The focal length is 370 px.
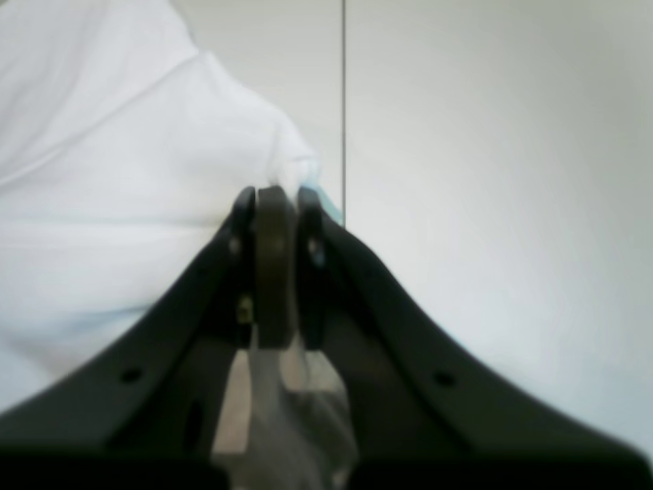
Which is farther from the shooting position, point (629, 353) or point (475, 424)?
point (629, 353)

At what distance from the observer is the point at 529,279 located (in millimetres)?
146

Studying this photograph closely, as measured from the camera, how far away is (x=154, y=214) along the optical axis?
0.15 meters

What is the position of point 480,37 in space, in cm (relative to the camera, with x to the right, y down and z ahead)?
(6.3, -8.6, 16.2)

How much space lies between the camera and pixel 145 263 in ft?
0.47

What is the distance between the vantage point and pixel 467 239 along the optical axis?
15.1 cm

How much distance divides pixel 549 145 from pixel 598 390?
89 mm

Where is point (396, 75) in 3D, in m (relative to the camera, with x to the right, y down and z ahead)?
(0.029, -0.073, 0.165)

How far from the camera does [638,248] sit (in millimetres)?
142

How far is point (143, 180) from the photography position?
147mm

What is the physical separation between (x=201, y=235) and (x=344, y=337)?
3.27 inches

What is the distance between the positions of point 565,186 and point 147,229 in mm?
162

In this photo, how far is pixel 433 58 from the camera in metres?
0.16

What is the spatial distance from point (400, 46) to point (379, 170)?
0.185 ft

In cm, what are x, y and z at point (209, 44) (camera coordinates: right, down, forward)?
(-6.0, -10.1, 18.3)

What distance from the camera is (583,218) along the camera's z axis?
14.6 cm

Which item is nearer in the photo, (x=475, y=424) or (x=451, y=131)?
(x=475, y=424)

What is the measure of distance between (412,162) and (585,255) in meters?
0.07

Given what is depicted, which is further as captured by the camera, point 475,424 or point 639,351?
point 639,351

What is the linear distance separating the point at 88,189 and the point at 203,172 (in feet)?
0.16

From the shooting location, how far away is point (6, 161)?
0.480 feet
